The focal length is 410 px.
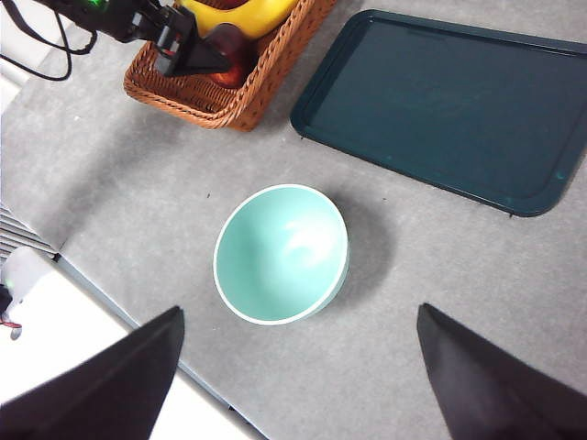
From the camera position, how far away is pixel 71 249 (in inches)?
20.07

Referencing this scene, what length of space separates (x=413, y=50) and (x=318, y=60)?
0.106 m

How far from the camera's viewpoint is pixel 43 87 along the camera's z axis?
0.677 meters

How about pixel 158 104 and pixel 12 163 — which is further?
pixel 12 163

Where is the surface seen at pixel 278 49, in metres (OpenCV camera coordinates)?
(-0.023, -0.171, 0.416)

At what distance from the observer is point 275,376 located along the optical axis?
0.357 metres

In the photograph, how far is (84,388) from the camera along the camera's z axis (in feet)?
0.258

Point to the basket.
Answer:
[229,100]

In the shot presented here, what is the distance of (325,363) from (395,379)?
59 mm

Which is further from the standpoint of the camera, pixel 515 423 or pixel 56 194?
pixel 56 194

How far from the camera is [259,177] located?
1.452ft

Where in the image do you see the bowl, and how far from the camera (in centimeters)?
(281, 255), 39.4 centimeters

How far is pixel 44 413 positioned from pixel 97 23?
38.2cm

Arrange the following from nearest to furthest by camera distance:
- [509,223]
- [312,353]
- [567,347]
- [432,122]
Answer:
1. [567,347]
2. [509,223]
3. [312,353]
4. [432,122]

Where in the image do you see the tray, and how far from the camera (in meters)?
(448, 100), 0.385 meters

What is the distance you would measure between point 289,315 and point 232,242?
8.8cm

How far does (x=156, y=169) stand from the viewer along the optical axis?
506 millimetres

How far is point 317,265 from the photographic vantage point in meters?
0.378

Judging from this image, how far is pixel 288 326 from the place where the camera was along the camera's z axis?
370 millimetres

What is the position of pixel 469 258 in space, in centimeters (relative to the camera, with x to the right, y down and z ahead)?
(13.5, 3.1, 33.2)
